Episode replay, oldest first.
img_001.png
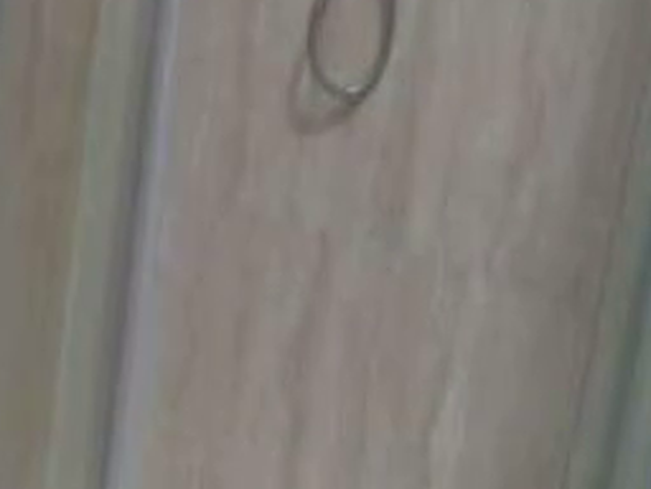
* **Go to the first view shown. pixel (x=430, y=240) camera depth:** 1.21 m
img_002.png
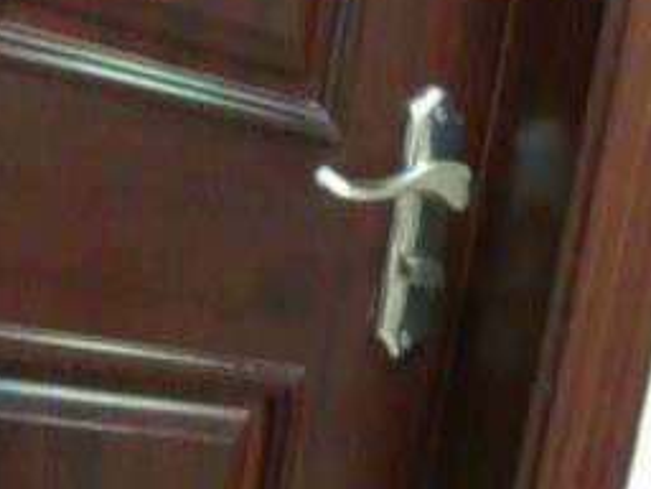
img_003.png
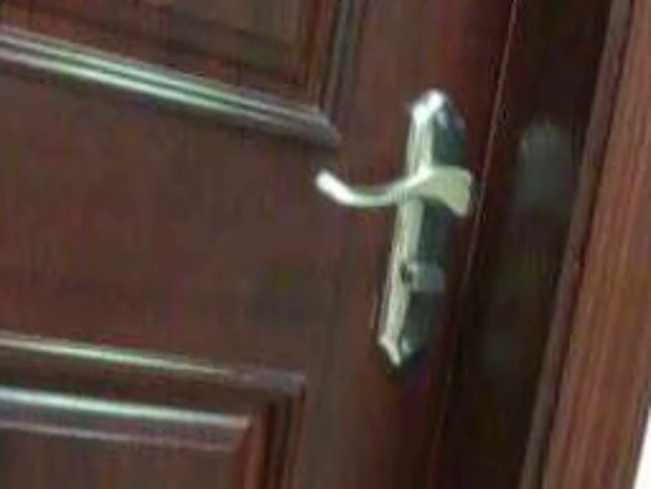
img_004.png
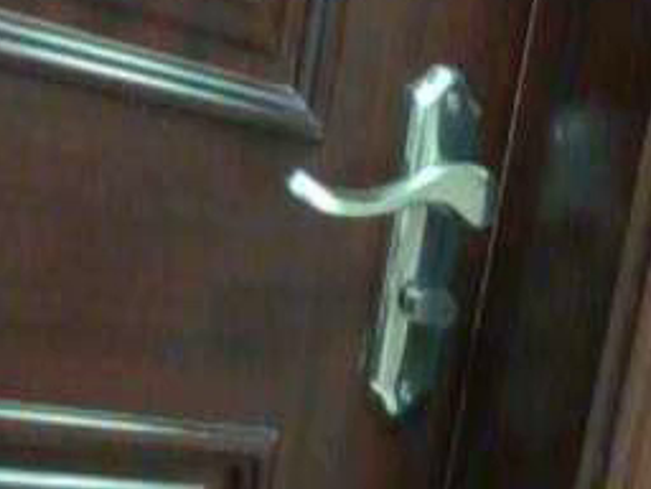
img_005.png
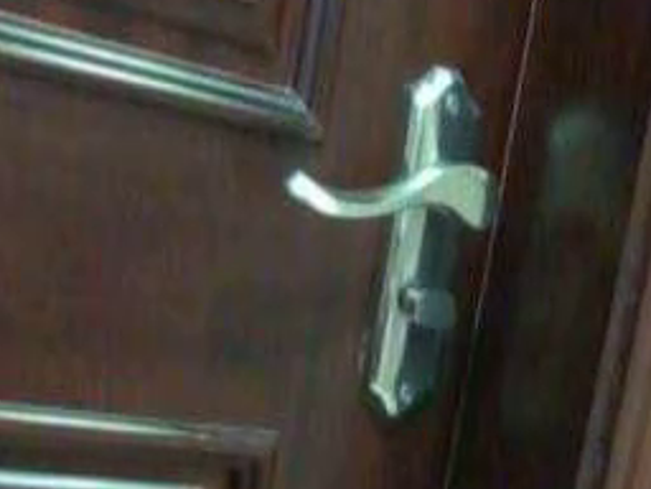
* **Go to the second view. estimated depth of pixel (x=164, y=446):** 0.57 m
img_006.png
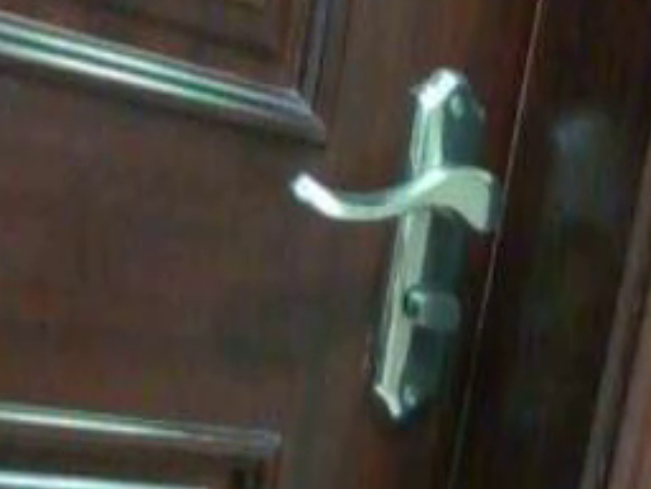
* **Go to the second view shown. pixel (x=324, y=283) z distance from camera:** 0.60 m
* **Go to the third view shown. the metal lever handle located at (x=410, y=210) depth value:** 0.60 m
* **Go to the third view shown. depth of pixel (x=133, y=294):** 0.54 m
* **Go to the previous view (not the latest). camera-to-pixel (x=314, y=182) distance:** 0.41 m
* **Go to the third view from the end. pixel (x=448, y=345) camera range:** 0.50 m
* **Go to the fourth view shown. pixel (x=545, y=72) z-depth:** 0.48 m
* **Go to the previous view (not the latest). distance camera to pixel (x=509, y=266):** 0.49 m
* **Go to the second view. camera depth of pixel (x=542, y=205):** 0.59 m
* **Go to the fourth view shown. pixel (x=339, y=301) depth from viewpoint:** 0.47 m
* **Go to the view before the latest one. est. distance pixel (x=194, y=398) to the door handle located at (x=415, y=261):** 0.14 m
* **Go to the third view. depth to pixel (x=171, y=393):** 0.56 m
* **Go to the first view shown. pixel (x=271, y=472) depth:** 1.25 m
